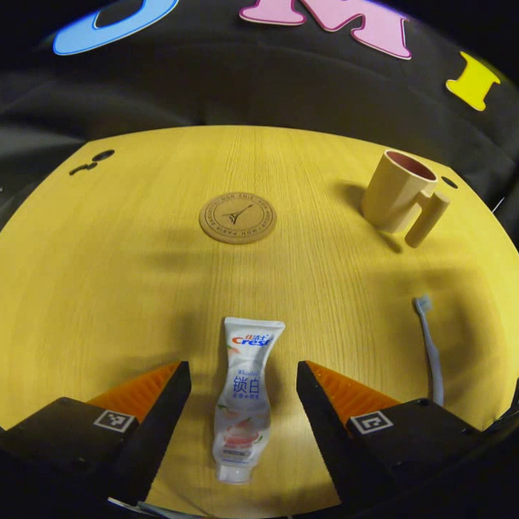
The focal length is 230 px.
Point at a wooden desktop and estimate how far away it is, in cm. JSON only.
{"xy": [88, 288], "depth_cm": 19.4}
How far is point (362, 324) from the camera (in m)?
0.185
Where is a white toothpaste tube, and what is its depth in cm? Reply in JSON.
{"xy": [242, 398], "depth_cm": 13.2}
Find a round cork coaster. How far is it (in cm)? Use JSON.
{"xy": [237, 217], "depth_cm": 26.6}
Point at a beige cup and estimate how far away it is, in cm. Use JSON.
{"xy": [399, 191], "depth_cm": 20.9}
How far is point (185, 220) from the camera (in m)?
0.259
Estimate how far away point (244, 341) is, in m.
0.162
